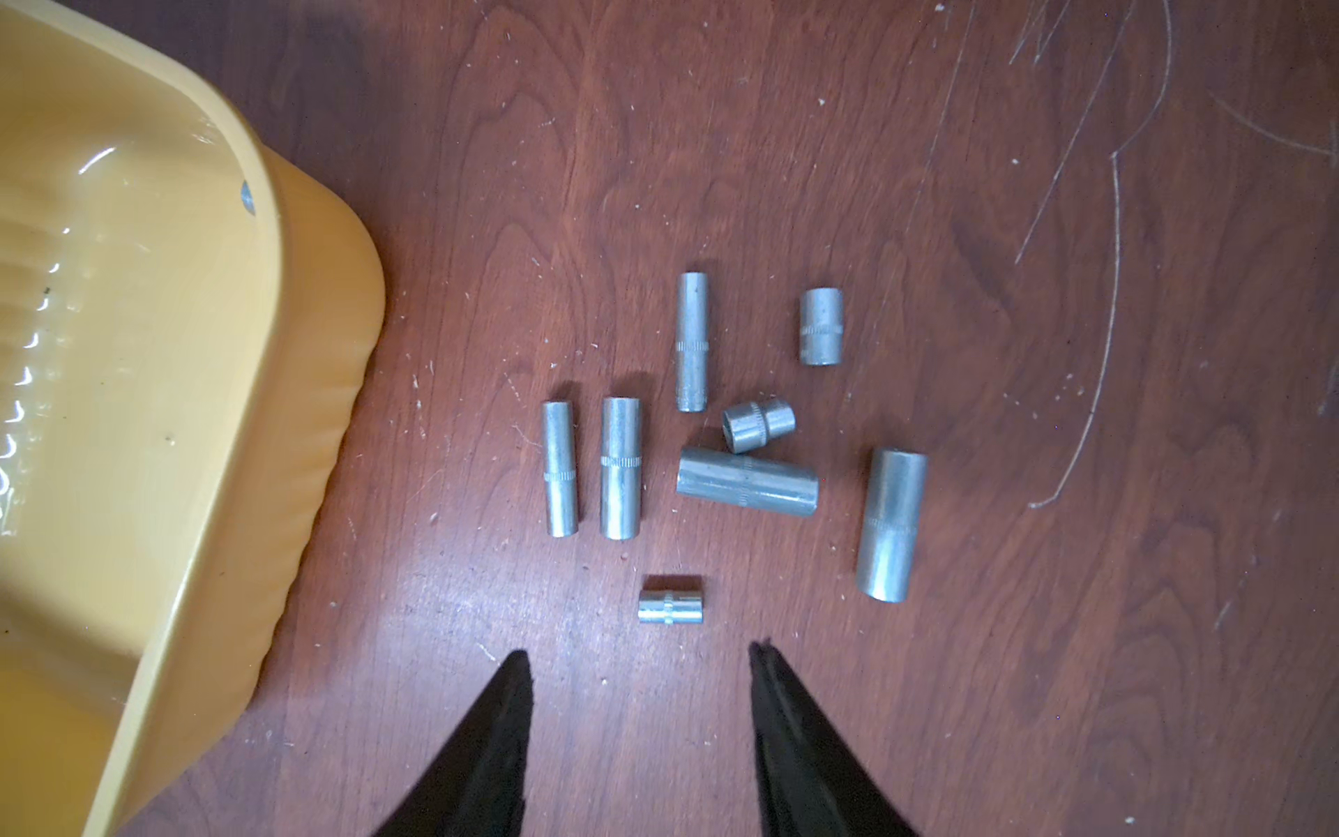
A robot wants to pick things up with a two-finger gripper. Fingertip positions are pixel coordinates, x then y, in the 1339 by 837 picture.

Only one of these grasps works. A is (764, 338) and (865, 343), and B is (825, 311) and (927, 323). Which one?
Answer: A

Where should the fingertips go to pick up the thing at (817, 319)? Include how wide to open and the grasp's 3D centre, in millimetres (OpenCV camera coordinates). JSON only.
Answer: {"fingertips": [[765, 329], [866, 329]], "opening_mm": 35, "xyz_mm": [57, -27, 164]}

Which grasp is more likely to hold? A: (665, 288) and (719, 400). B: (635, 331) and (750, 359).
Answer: B

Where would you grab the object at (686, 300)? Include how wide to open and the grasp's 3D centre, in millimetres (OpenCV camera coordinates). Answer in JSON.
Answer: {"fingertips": [[651, 346], [735, 345]], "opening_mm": 30, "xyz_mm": [15, -22, 169]}

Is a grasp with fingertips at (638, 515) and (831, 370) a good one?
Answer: No

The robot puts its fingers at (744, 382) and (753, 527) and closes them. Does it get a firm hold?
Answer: Yes

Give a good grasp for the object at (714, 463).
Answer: [[739, 535], [756, 365]]

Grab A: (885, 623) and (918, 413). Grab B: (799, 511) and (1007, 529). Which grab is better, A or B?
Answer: A

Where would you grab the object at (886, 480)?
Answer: [[863, 416], [902, 614]]

